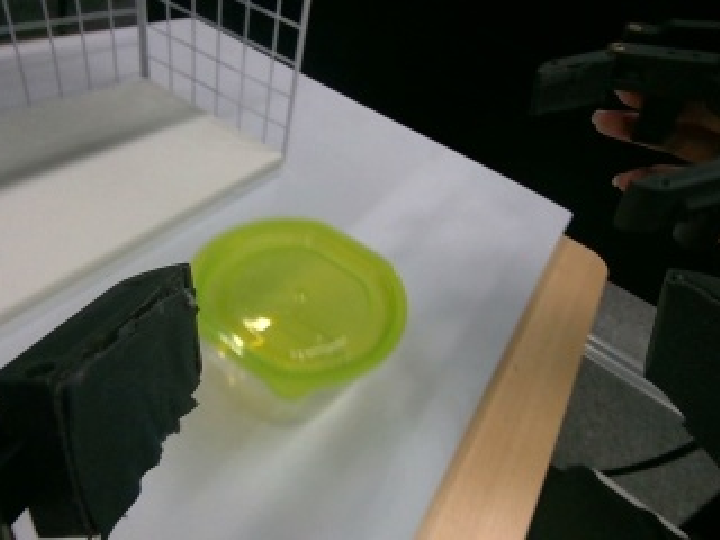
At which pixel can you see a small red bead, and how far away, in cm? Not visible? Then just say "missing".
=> missing
